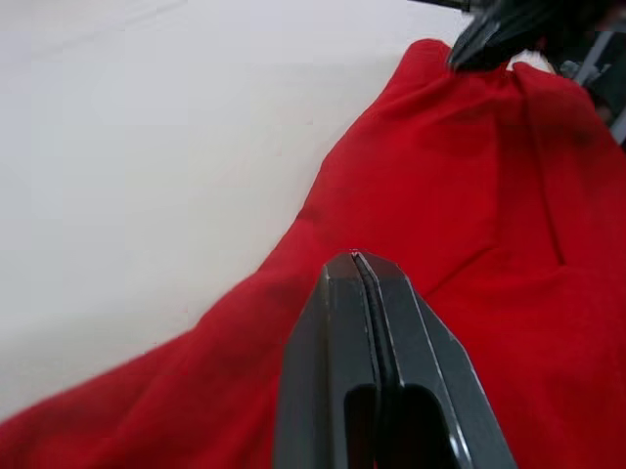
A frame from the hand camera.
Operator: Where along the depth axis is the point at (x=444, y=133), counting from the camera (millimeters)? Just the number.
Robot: 215
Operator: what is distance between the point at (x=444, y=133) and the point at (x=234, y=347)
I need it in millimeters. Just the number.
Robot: 172
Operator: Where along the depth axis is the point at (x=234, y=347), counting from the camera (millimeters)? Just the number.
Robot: 101
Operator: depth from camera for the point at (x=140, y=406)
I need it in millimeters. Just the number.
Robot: 89
